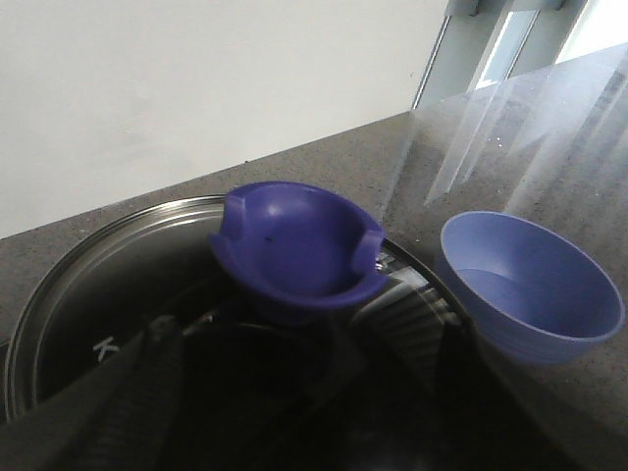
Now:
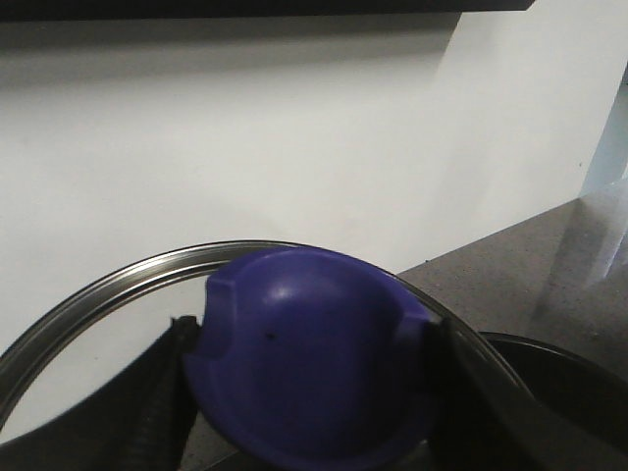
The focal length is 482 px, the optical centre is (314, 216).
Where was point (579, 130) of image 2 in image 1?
[410, 35]
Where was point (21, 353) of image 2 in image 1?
moved
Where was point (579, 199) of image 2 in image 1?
[410, 113]
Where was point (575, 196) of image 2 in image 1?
[406, 108]
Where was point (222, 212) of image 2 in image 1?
out of view
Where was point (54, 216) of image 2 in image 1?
out of view
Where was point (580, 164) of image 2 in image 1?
[411, 74]
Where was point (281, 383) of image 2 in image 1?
moved
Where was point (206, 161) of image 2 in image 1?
out of view
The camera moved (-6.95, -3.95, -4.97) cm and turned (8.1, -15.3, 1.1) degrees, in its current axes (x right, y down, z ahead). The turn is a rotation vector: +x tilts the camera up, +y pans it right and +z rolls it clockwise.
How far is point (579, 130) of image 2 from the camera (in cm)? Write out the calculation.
In image 1: (410, 35)
Lens distortion: small
Corrected for the turn = (410, 35) rotated by (-8.1, 15.3, -1.1) degrees = (544, 94)
Disparity in y = 94 - 130 = -36 px
Pixels from centre = 94 - 216 = -122 px
Depth = (focal length * move down - pixels from centre * move ahead) / disparity = (482 * (-3.95) - (-122) * (-4.97)) / (-36) = (-1903.9 - 606.34) / (-36) = -2510.24 / (-36) = 69.7 cm
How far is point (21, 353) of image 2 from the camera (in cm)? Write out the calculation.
In image 1: it moved, so can't triangulate
Depth: about 15.1 cm
